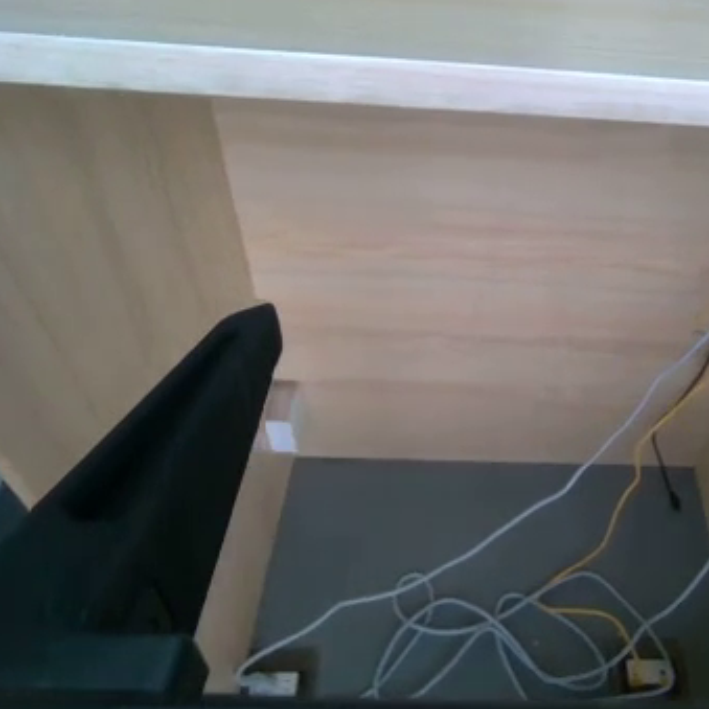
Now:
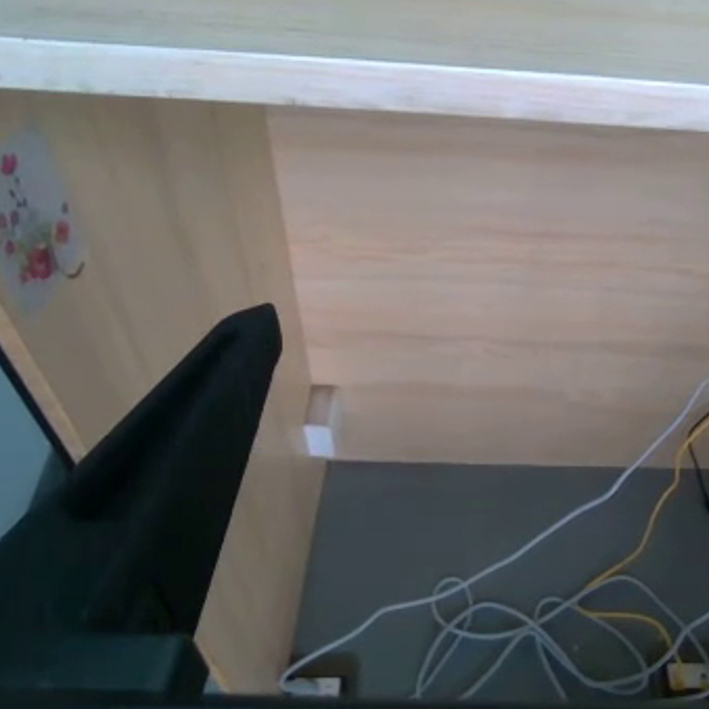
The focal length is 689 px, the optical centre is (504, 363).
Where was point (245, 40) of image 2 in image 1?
[66, 25]
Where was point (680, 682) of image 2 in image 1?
[639, 678]
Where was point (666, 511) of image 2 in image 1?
[631, 507]
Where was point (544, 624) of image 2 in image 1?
[504, 620]
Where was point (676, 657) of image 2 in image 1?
[634, 653]
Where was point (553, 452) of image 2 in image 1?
[518, 449]
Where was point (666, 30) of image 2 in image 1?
[506, 15]
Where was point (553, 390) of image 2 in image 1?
[514, 386]
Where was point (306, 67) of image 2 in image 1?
[123, 52]
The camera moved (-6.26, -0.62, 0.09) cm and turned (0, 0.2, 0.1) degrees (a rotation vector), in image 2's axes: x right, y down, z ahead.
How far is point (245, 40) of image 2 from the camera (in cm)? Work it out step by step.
Same point in image 1: (66, 25)
Lens distortion: too large to triangulate
Depth ≈ 22.7 cm
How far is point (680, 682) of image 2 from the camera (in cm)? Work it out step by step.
Same point in image 1: (639, 678)
Lens distortion: small
Without the rotation = (639, 678) rotated by (0, -0.2, -0.1) degrees = (637, 678)
Disparity in x = 637 - 680 = -43 px
Pixels from centre = 637 - 504 = 133 px
Depth = (focal length * move right - pixels from centre * move ahead) / disparity = (689 * (-6.26) - 133 * 0.09) / (-43) = (-4313.14 - 11.97) / (-43) = -4325.11 / (-43) = 100.6 cm
